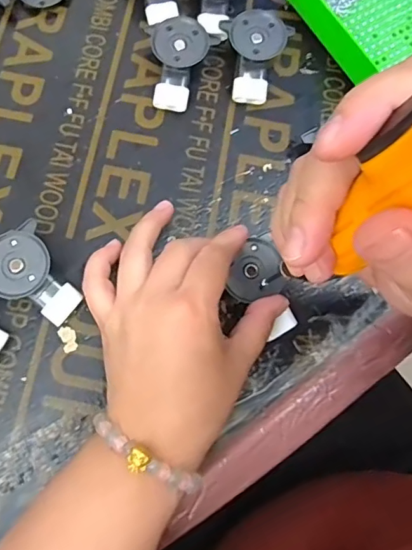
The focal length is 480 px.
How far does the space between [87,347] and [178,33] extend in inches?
9.41

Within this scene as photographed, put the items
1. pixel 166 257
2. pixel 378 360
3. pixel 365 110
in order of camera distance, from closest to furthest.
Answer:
pixel 365 110
pixel 166 257
pixel 378 360

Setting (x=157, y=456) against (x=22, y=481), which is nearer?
(x=157, y=456)

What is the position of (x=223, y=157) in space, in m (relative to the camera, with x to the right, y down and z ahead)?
(0.013, -0.089, 0.357)

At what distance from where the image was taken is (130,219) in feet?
1.117

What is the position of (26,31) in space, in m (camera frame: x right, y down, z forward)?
(-0.147, -0.199, 0.361)

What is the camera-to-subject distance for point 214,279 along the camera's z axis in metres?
0.271

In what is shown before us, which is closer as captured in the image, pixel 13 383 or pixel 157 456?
pixel 157 456

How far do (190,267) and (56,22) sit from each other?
25.1cm

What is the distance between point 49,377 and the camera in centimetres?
31.4

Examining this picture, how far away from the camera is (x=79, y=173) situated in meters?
0.343

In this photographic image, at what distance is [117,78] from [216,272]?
193 mm

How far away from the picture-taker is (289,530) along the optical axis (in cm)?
35.4

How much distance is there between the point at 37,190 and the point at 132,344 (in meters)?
0.149

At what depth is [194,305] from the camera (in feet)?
0.840

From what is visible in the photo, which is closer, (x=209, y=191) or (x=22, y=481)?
(x=22, y=481)

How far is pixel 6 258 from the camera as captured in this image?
11.78 inches

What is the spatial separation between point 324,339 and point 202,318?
4.59 inches

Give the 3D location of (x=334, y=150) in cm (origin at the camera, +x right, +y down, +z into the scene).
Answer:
(4.1, -4.1, 15.5)

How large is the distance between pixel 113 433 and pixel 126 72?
0.873 feet

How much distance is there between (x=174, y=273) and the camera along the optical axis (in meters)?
0.272

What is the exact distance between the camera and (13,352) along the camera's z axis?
31.5cm

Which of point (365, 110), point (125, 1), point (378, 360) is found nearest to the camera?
point (365, 110)
